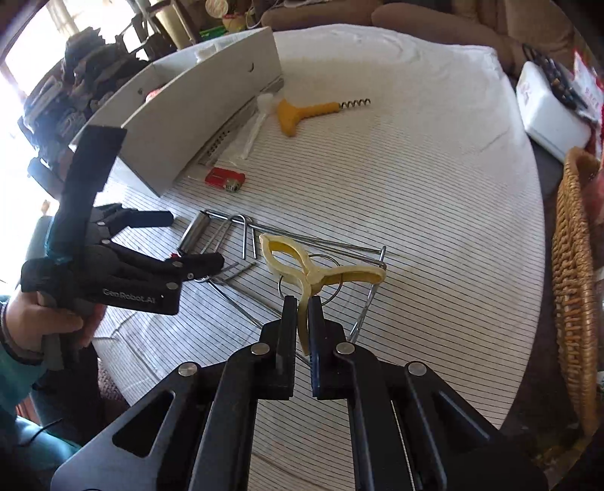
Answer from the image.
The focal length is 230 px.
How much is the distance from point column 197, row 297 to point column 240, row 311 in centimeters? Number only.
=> 6.0
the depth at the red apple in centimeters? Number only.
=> Not in the image.
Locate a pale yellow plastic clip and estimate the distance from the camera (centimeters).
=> column 317, row 272, 13.5 cm
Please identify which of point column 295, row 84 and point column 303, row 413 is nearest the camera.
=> point column 303, row 413
